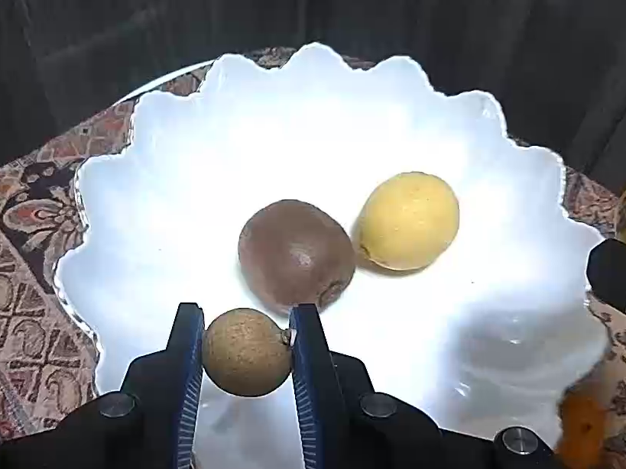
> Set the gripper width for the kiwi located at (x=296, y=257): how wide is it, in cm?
roughly 6.0 cm
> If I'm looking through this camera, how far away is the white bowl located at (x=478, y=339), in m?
I'd say 0.235 m.
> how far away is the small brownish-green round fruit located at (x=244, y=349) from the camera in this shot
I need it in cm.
The camera is 10.6 cm from the small brownish-green round fruit located at (x=244, y=349).
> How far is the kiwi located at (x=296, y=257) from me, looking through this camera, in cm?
Maybe 22.6 cm.
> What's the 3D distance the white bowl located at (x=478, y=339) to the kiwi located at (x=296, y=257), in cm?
My estimate is 12.0 cm.
